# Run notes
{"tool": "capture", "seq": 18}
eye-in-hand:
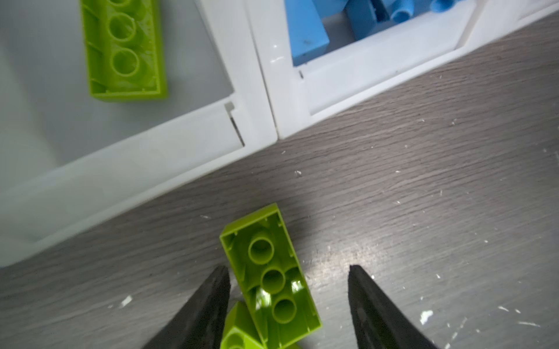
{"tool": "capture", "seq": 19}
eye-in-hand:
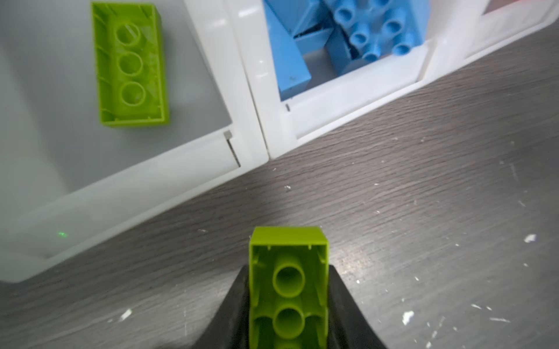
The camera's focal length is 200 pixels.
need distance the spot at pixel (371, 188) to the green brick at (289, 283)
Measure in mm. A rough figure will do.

99

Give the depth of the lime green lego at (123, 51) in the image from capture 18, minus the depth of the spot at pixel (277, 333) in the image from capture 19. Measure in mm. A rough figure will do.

24

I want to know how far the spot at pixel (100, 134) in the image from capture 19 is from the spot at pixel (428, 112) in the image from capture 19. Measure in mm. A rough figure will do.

234

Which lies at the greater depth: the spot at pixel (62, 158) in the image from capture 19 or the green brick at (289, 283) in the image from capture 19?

spot at pixel (62, 158) in the image from capture 19

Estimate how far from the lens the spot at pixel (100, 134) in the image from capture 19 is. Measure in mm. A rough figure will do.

117

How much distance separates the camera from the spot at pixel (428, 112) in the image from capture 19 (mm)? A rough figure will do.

161

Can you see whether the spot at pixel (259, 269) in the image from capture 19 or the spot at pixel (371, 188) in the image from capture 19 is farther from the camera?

spot at pixel (371, 188) in the image from capture 19

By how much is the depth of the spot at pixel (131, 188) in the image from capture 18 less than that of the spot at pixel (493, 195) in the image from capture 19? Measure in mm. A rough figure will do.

93

